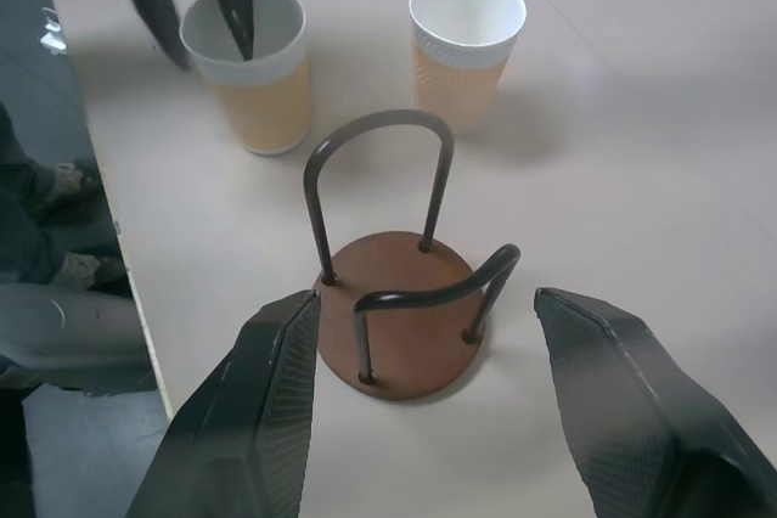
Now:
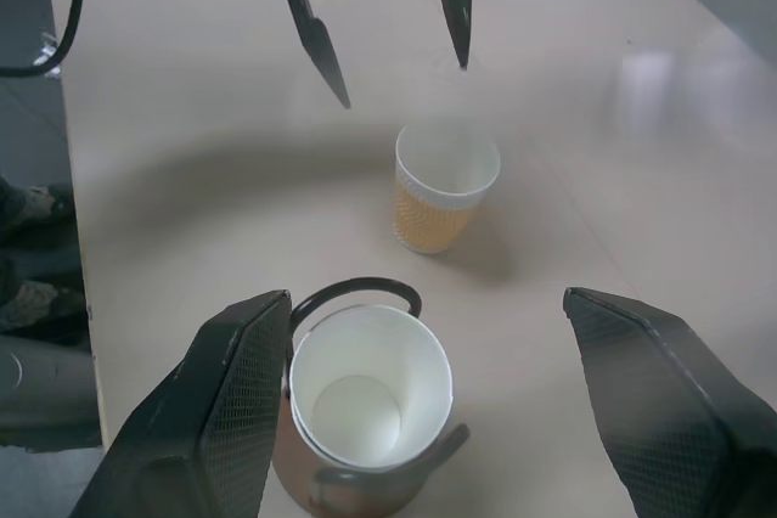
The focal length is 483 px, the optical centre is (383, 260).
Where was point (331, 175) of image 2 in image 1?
[343, 68]
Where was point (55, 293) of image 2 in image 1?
[97, 263]
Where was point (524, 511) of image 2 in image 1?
hidden
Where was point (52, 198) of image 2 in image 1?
[80, 173]
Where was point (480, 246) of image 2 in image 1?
[514, 121]
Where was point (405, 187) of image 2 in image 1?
[423, 51]
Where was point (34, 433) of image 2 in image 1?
[87, 372]
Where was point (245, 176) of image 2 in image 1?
hidden
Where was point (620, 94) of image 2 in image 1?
out of view
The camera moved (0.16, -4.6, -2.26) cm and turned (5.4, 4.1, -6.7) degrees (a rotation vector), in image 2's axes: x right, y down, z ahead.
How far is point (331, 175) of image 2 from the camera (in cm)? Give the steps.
Match in image 1: (343, 68)
Lens distortion: small
With the camera's turn undone = (343, 68) rotated by (-5.4, -4.1, 6.7) degrees = (329, 113)
Shift in y = 113 - 175 = -62 px
Pixels from centre = 113 - 260 = -147 px
Depth = (focal length * move down - pixels from centre * move ahead) / shift = (483 * (-4.6) - (-147) * (-2.26)) / (-62) = (-2221.8 - 332.22) / (-62) = -2554.02 / (-62) = 41.2 cm
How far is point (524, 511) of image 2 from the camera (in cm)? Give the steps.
Match in image 1: hidden, so can't triangulate
Depth ≈ 28.8 cm
